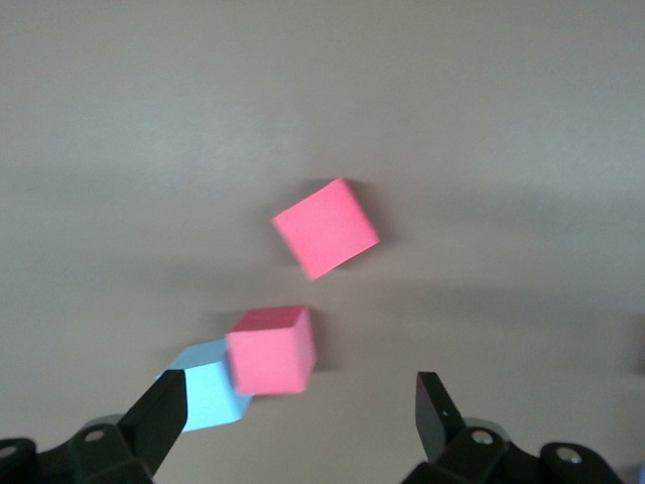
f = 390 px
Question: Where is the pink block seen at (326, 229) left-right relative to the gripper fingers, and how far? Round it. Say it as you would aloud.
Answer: right one centimetre

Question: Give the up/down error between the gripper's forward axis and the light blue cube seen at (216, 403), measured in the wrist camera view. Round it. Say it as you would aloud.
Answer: down nine centimetres

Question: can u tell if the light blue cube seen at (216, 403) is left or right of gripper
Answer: left

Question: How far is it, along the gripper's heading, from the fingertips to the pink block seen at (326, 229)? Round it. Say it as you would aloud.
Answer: fifteen centimetres

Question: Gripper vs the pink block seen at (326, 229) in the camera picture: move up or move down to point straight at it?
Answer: up

